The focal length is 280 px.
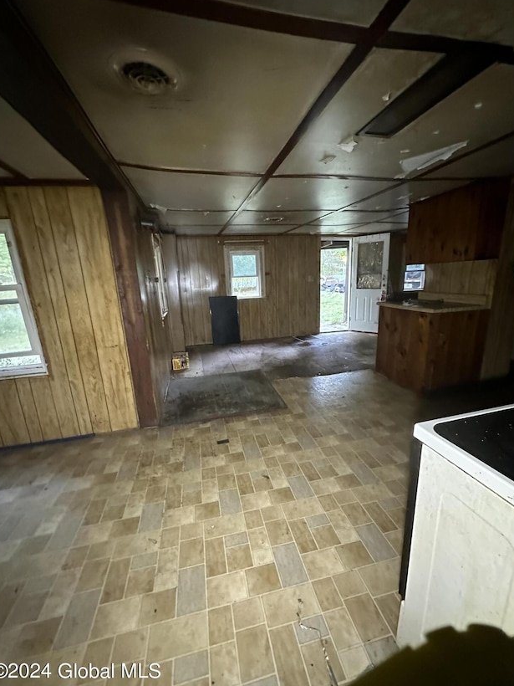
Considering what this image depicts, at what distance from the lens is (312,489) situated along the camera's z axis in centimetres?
186

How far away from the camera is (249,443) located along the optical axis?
238cm

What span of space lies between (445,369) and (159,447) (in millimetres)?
3114

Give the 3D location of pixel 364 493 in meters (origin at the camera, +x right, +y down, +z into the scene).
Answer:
(0.72, 1.00, 1.81)

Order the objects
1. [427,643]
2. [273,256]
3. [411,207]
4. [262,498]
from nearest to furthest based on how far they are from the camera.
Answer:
[427,643] < [262,498] < [411,207] < [273,256]

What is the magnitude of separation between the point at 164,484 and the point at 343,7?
8.11 ft

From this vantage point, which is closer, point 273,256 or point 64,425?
point 64,425

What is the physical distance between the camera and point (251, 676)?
39.5 inches

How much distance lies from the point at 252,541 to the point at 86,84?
225cm

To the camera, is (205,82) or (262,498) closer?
(205,82)

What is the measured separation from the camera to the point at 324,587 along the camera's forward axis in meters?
1.28

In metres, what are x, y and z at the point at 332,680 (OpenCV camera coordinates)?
(0.27, 1.23, 0.98)

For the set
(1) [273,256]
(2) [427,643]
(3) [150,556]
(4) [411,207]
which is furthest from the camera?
(1) [273,256]

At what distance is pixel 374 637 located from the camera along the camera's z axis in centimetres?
110

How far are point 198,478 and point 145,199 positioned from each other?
2643mm

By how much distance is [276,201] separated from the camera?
3.04 metres

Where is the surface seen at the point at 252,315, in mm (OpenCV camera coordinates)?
(-84, -582, 5955)

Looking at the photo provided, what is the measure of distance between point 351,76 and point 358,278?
208 inches

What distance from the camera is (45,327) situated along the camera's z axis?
234 centimetres

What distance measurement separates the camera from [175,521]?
5.47ft

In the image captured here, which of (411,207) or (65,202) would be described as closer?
(65,202)

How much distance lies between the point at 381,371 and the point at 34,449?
396cm

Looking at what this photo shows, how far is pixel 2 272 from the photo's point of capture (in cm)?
221
